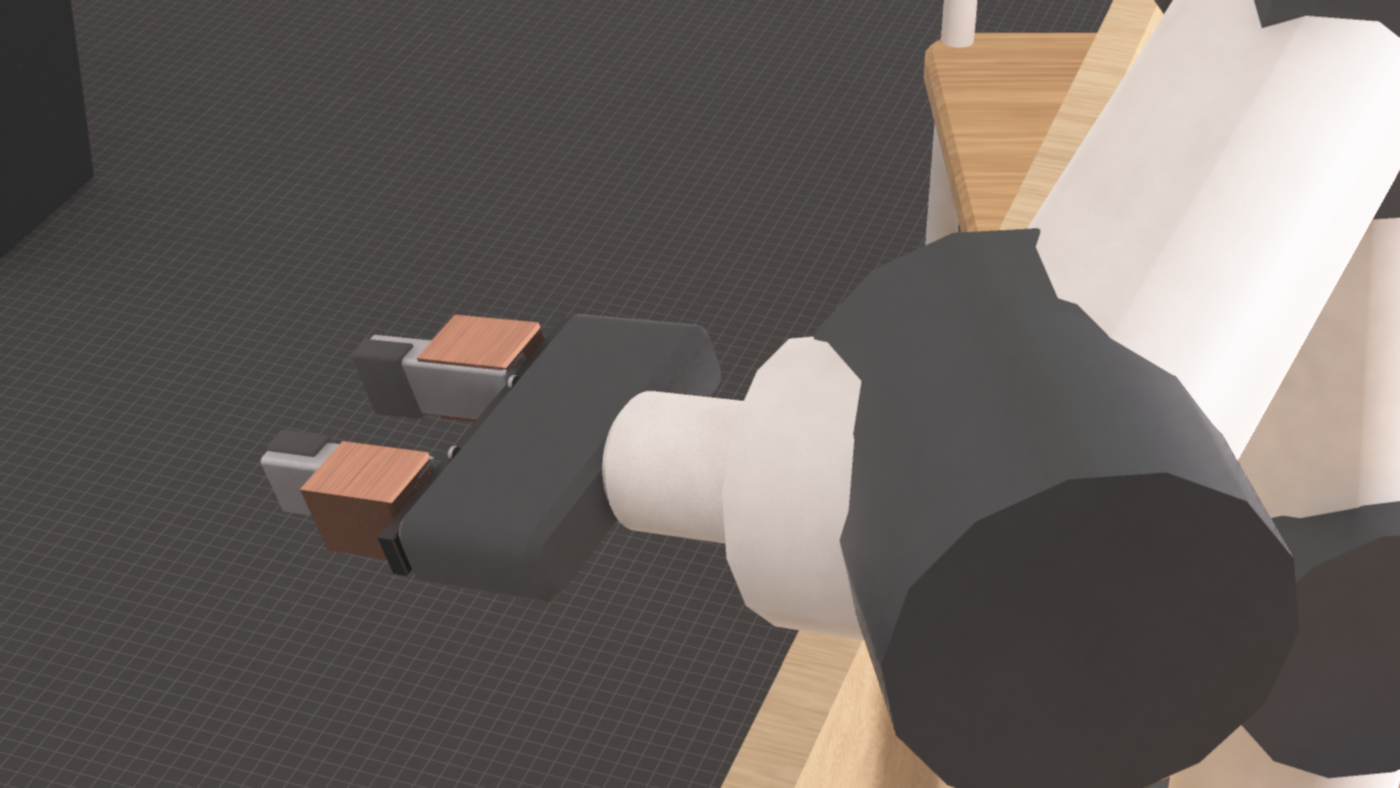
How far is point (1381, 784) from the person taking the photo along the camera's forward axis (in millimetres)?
906

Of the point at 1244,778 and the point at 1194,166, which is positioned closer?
the point at 1194,166

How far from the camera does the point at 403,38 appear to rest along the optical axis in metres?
3.219

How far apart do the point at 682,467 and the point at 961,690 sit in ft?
0.381

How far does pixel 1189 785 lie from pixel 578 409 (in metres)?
0.318

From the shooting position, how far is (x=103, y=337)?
263.3cm

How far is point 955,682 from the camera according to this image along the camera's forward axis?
0.620 m

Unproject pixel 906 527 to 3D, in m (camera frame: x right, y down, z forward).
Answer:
(0.050, 0.032, 0.614)

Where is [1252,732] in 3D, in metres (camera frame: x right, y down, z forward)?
(0.184, 0.112, 0.849)

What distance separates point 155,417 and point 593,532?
1.868 metres

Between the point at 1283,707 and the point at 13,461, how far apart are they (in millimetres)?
1816

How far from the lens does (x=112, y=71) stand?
313.0cm

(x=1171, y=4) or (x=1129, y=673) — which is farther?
(x=1171, y=4)

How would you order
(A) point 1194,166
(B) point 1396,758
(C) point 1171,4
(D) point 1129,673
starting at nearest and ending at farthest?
(D) point 1129,673
(A) point 1194,166
(C) point 1171,4
(B) point 1396,758

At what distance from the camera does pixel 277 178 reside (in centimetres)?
291.6

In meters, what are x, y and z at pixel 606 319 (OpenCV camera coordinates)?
(-0.028, -0.023, 0.774)

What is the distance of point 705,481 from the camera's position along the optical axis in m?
0.696

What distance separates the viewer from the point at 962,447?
0.615 metres

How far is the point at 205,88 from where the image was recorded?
309.7 centimetres

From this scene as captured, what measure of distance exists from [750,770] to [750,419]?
128 millimetres

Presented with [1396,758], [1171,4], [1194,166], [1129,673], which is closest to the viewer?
[1129,673]

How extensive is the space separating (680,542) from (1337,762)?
1.515m
